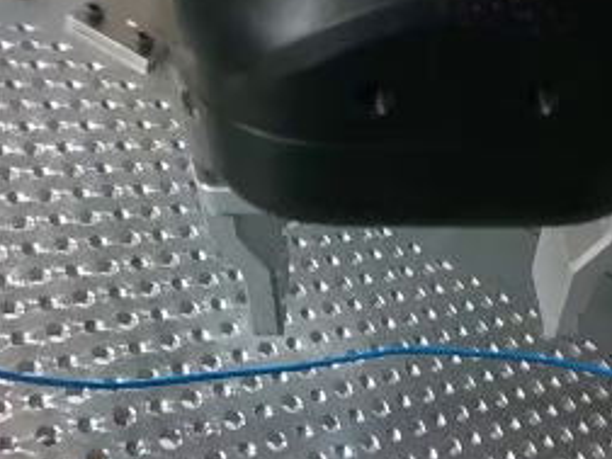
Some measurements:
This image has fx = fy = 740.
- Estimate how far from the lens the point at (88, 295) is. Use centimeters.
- 32.5 centimeters
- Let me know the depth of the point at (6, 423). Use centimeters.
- 27.9 centimeters
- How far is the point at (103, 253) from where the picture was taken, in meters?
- 0.339 meters
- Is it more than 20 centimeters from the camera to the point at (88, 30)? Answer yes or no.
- Yes
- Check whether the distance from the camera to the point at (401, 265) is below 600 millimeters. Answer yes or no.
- Yes
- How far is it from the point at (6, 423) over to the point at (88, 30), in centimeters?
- 23.0 centimeters
